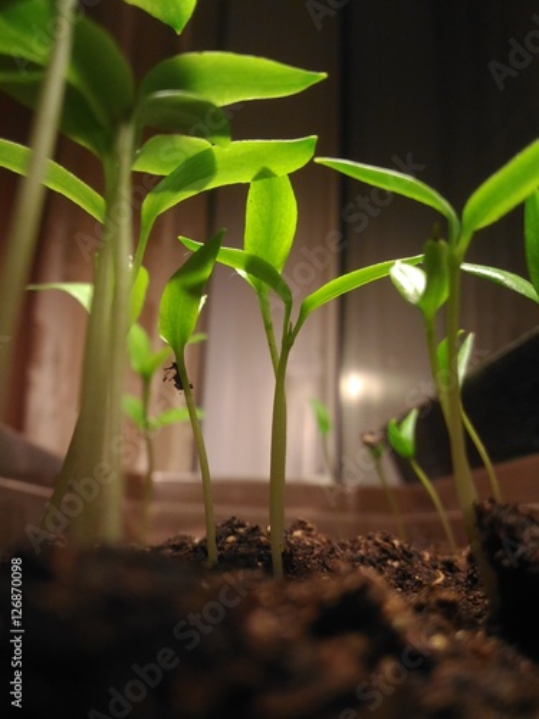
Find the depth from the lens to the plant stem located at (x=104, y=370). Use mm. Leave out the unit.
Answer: 101
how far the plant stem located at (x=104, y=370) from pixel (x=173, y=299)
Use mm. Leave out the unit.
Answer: 27
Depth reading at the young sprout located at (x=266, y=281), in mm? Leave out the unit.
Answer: 124
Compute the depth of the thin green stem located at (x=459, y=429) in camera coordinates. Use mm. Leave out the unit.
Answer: 108
